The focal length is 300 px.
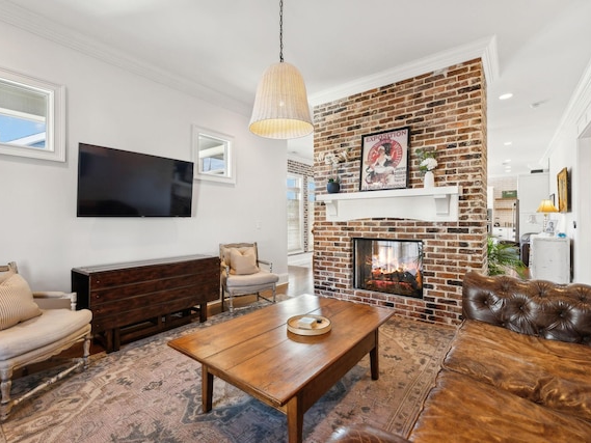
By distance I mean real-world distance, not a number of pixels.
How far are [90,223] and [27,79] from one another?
4.39 feet

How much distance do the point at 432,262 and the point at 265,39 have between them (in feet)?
9.64

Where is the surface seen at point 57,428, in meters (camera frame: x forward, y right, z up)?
(1.68, -1.35, -1.17)

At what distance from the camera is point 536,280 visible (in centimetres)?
221

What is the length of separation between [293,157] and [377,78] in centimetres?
408

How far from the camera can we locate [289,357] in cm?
161

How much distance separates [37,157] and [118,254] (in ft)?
3.75

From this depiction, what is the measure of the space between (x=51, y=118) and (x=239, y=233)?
252 cm

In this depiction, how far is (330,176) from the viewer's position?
168 inches

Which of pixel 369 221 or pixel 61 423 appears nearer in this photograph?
pixel 61 423

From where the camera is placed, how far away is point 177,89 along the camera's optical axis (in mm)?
3696

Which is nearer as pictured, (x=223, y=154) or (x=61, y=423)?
(x=61, y=423)

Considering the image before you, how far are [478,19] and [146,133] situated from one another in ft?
11.3

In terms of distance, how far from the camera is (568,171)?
5.21 metres

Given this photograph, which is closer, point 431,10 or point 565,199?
point 431,10

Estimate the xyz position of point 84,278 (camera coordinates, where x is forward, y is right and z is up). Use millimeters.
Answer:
(2579, -1827, -495)

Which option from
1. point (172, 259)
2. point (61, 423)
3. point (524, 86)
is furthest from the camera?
point (524, 86)

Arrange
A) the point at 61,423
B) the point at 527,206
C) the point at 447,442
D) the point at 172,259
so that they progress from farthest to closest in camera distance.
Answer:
the point at 527,206, the point at 172,259, the point at 61,423, the point at 447,442

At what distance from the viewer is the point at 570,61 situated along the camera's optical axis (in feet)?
11.2

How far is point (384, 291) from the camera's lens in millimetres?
3893

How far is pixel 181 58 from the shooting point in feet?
10.7

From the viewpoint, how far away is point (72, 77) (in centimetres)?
282

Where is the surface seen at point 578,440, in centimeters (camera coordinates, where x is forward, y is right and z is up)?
(108, 97, -75)
